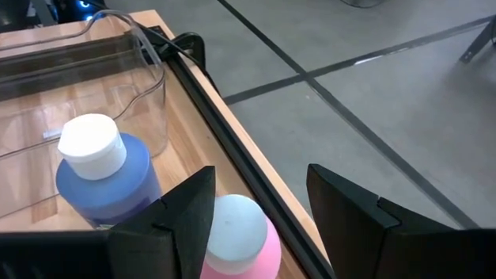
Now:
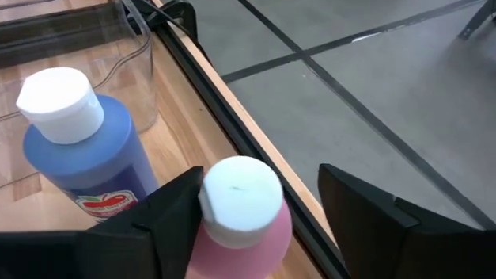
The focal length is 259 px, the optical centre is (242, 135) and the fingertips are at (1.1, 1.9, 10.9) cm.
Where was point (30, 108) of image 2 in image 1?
[69, 152]
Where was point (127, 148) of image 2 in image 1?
[145, 182]
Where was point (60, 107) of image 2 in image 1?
[93, 151]
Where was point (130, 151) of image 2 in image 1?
[147, 184]
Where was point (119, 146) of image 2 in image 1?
[139, 181]
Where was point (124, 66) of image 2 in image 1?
[140, 99]
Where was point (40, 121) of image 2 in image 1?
[76, 162]
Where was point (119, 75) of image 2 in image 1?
[135, 106]
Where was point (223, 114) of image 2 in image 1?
[230, 143]
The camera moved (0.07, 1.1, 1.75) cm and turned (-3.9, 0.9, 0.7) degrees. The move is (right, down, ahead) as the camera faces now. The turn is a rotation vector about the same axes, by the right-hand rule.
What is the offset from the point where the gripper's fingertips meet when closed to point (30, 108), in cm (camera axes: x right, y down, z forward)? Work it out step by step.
Match in image 1: (69, 152)
Lens distortion: small
Corrected for the turn = (69, 152) rotated by (3.9, -0.9, -0.7) degrees = (64, 137)
Parallax in x = 64 - 30 = 34 px
Pixels from centre = 64 - 242 = -178 px
Depth = (focal length * move right - pixels from centre * move ahead) / parallax = (259 * 0.07 - (-178) * 1.75) / 34 = (18.13 - (-311.5)) / 34 = 329.63 / 34 = 9.7 cm
Right of the camera ~ -8.1 cm
Down from the camera ~ -1.0 cm
Offset = (right, down, depth) - fingertips = (-8.1, -1.0, 9.7) - (1.1, 1.9, 10.9) = (-9.2, -2.9, -1.2) cm
Between the fingers? no
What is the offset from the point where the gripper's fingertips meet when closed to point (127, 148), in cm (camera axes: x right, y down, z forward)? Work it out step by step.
Match in image 1: (145, 182)
Lens distortion: small
Corrected for the turn = (145, 182) rotated by (3.9, -0.9, -0.7) degrees = (142, 165)
Parallax in y = 165 - 148 = 17 px
Pixels from centre = 165 - 135 = 30 px
Depth = (focal length * move down - pixels from centre * move ahead) / parallax = (259 * 1.1 - 30 * 1.75) / 17 = (284.9 - 52.5) / 17 = 232.4 / 17 = 13.7 cm
Right of the camera = (x - centre x) * depth / focal length = (127 - 242) * 13.7 / 259 = -6.1 cm
Down from the camera = (y - centre y) * depth / focal length = (148 - 135) * 13.7 / 259 = 0.7 cm
Offset = (right, down, depth) - fingertips = (-6.1, 0.7, 13.7) - (1.1, 1.9, 10.9) = (-7.2, -1.2, 2.8) cm
Between the fingers? no
